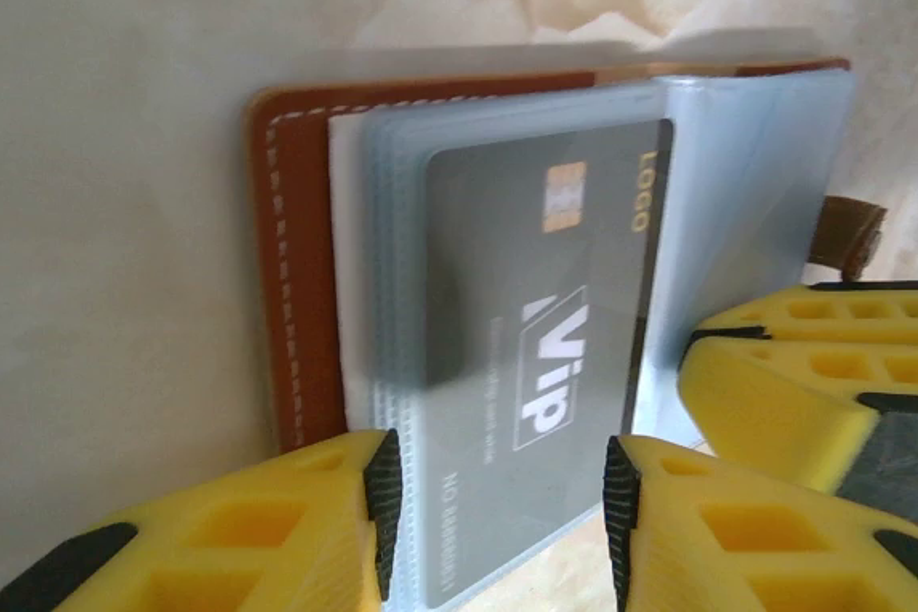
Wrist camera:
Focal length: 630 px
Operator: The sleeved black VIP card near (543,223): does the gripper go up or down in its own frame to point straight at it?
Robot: Up.
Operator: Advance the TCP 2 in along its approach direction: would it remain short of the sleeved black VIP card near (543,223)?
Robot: No.
